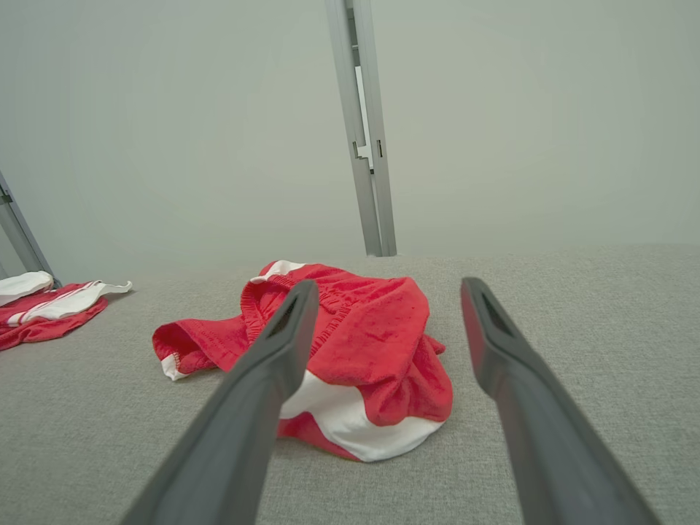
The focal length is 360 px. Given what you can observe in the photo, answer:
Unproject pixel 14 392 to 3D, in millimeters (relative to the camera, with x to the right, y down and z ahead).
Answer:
(-338, 131, 373)

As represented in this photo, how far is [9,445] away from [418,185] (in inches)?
27.99

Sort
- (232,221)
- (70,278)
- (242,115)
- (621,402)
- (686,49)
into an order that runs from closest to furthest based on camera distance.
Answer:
1. (621,402)
2. (686,49)
3. (242,115)
4. (232,221)
5. (70,278)

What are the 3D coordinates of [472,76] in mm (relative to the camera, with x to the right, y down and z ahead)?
(230, -350, 658)

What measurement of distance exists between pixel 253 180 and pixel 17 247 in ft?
2.669

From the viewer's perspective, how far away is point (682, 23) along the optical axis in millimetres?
544

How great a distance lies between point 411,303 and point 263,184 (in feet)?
2.245

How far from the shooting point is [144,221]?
0.987 m

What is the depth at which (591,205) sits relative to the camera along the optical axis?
70.2 centimetres

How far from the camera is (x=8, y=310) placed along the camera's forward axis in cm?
49.3

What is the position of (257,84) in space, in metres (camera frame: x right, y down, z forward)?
(-0.192, -0.375, 0.768)

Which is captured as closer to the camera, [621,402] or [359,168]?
[621,402]

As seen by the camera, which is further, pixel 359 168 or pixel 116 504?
pixel 359 168

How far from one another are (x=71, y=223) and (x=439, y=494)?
120.6 cm

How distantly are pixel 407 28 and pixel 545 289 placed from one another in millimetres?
548

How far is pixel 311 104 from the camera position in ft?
2.495

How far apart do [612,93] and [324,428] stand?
747 millimetres

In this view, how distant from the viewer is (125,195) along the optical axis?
3.170 ft

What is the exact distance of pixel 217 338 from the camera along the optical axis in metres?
0.337

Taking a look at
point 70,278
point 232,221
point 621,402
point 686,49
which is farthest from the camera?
point 70,278

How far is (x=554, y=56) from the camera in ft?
2.009

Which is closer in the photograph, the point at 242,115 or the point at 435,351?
the point at 435,351

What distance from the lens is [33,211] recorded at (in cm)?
106.0
